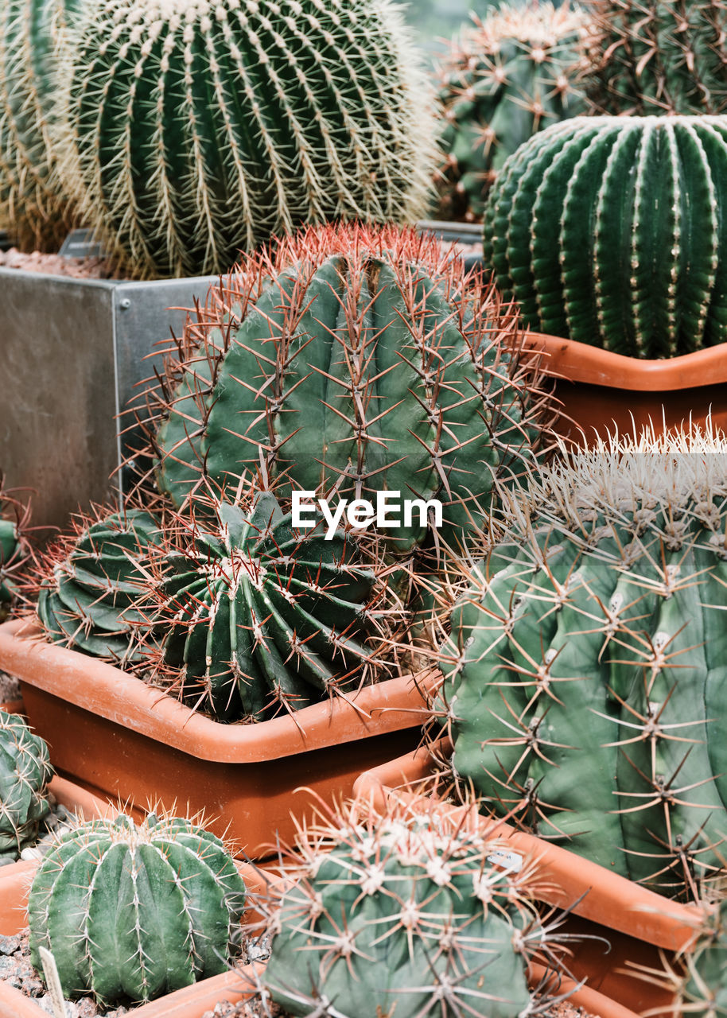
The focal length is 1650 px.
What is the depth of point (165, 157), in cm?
141.0
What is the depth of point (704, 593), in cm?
92.0
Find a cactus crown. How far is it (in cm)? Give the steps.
Location: (350, 378)
Edge pixels: (167, 378), (534, 381)
Size in the image = sqrt((534 - 167)^2 + (381 - 378)^2) = 367 px
Real size: about 25.0 cm
Depth = focal length * real size / size in the image = 1650 * 25.0 / 367 = 112.4 cm
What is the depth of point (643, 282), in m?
1.236
